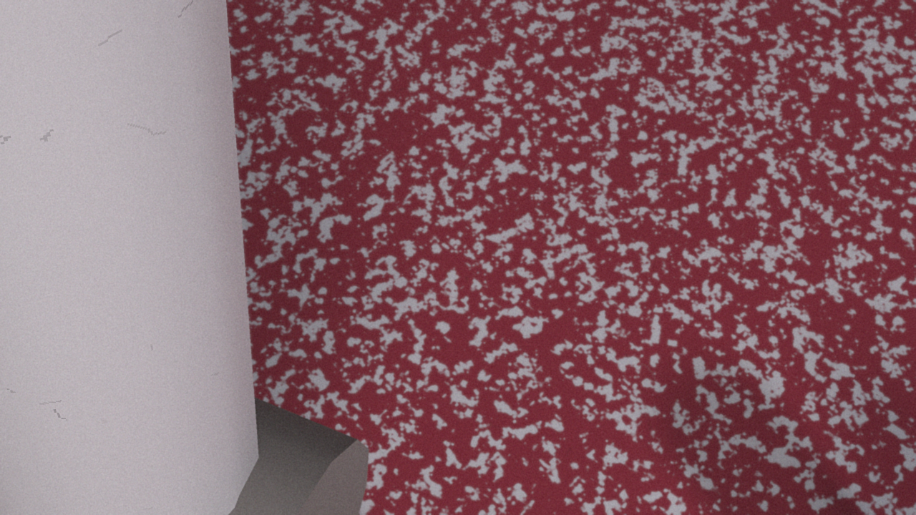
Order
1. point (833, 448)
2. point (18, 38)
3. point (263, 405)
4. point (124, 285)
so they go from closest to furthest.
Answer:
1. point (18, 38)
2. point (124, 285)
3. point (263, 405)
4. point (833, 448)

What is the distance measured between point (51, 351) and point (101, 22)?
0.208 ft

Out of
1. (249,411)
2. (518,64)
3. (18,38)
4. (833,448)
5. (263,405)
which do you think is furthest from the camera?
(518,64)

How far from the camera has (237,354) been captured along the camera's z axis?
0.744 ft

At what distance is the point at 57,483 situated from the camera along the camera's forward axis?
0.704 feet

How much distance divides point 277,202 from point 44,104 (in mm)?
434

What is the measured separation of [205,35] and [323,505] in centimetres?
14.9

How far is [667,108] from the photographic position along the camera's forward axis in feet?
2.006

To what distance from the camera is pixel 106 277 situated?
6.92 inches

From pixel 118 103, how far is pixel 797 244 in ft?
1.542

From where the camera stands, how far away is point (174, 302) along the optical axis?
0.192 metres

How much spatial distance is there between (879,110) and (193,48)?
525mm

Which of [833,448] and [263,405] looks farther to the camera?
[833,448]

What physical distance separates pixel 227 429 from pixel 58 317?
2.52 inches

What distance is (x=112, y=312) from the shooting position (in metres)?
0.182

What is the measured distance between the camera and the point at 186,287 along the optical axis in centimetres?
19.2

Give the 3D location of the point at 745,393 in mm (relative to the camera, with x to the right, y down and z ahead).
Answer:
(134, 63, 531)

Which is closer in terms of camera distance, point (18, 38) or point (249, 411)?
point (18, 38)

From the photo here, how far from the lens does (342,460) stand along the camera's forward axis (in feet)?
0.928

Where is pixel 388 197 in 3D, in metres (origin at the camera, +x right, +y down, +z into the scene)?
(-0.035, -0.031, 0.581)

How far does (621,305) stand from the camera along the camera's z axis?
55.3 centimetres

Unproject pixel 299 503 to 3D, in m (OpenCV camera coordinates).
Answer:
(-0.036, 0.056, 0.260)

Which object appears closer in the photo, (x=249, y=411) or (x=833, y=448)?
(x=249, y=411)
